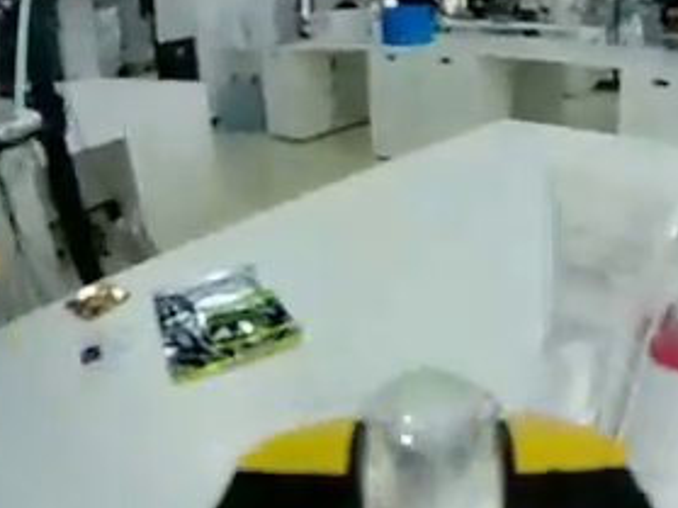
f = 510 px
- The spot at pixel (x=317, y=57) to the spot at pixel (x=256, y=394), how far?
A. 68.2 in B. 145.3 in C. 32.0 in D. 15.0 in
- B.
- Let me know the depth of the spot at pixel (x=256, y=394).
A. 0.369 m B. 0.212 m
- A.
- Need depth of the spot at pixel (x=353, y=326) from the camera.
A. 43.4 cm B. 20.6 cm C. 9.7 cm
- A.
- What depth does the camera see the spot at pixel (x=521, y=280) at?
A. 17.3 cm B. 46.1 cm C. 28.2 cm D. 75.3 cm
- B.
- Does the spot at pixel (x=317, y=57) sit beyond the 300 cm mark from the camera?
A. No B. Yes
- B.
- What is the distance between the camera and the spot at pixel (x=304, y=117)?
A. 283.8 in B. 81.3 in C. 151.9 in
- C.
